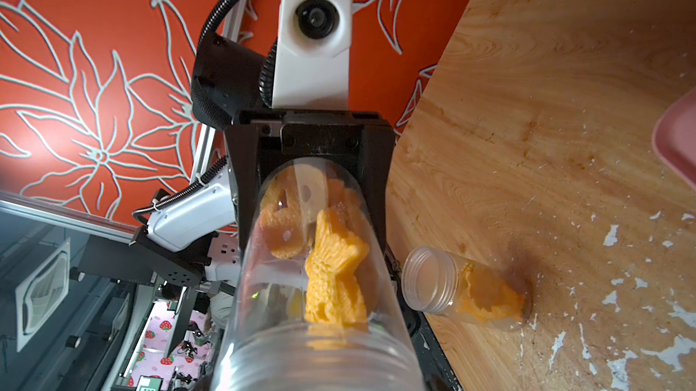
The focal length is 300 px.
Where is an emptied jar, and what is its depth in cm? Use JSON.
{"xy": [450, 286], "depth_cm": 28.8}
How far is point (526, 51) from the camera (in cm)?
42.5
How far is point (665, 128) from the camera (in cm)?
25.3
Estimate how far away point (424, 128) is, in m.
0.622
